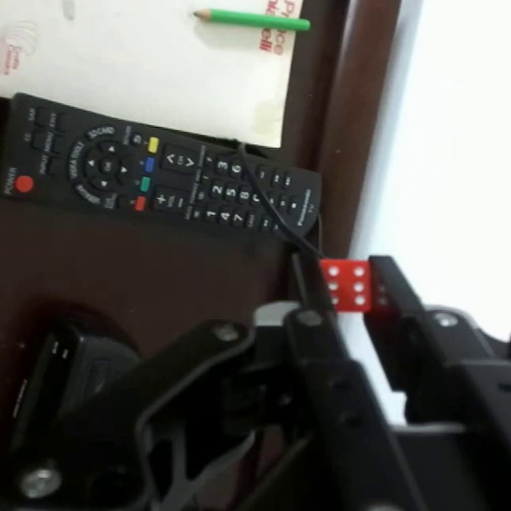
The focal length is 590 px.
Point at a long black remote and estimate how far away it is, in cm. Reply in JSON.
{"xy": [89, 161], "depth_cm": 29.6}
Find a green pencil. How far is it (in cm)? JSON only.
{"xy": [217, 16], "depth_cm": 33.8}
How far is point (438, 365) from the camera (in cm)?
10.8
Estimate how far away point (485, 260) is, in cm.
40.3
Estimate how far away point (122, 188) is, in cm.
31.2
